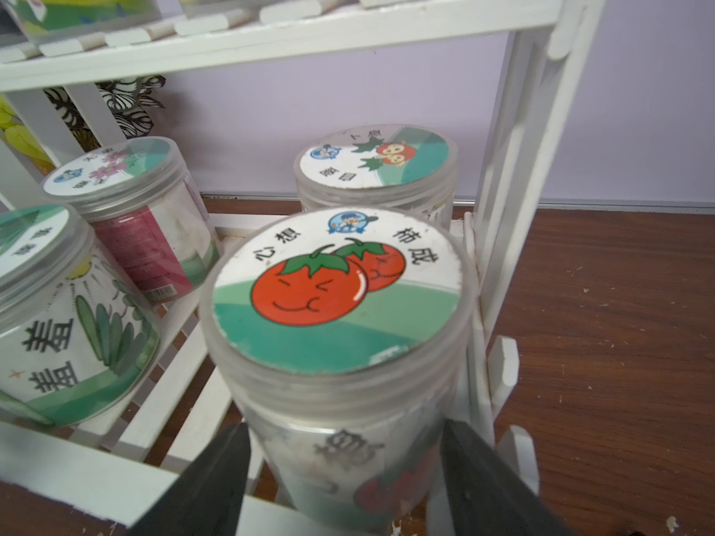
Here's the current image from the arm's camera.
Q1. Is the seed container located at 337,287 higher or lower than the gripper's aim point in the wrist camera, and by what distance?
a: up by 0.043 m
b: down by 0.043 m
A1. a

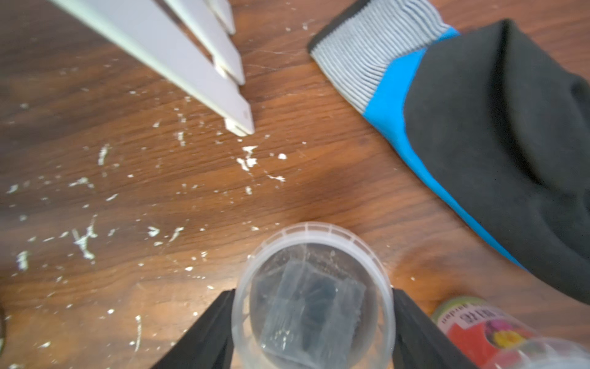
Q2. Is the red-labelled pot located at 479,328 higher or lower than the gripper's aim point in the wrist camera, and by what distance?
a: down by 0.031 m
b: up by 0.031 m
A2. a

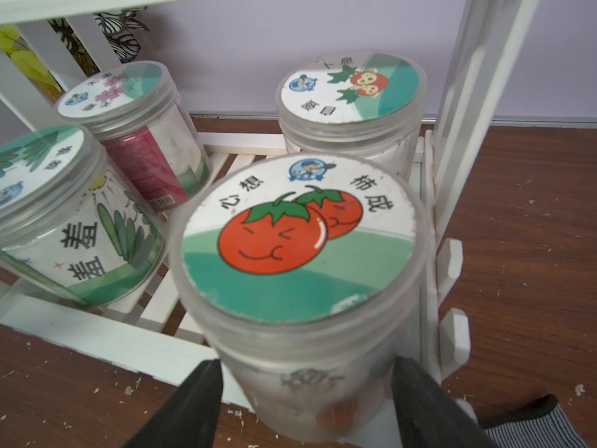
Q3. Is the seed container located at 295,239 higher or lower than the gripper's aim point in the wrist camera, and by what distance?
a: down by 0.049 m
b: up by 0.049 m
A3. b

